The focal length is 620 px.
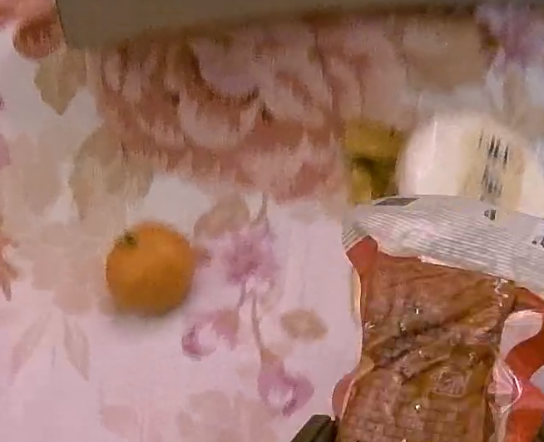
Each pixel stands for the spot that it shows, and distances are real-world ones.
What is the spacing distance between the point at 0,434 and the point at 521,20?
0.998 feet

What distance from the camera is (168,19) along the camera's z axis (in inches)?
9.91

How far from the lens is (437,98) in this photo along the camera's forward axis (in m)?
0.30

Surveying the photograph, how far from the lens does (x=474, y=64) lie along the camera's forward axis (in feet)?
0.97

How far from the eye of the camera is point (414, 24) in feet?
0.94

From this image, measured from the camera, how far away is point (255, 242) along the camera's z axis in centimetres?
27.2

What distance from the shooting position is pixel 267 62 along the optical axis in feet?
0.95

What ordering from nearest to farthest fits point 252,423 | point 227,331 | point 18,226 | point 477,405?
1. point 477,405
2. point 252,423
3. point 227,331
4. point 18,226

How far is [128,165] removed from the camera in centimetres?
29.3

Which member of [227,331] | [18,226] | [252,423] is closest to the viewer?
[252,423]

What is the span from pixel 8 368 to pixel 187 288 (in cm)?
8.3

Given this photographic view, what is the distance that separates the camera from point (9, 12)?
29.3 centimetres

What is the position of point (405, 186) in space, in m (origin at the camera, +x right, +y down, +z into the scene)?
(0.053, -0.014, 0.246)

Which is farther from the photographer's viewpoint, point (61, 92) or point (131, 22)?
point (61, 92)

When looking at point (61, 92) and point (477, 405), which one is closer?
point (477, 405)

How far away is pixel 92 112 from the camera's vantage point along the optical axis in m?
0.29

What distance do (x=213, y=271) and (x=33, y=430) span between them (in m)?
0.10

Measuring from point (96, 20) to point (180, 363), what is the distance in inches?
5.62

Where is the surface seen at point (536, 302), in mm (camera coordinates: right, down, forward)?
(64, 20, 140)

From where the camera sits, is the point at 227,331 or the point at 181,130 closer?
the point at 227,331

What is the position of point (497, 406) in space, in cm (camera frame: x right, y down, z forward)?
(4.9, 4.1, 12.5)

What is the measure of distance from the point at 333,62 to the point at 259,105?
40 millimetres

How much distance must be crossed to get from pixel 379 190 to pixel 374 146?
0.02 meters
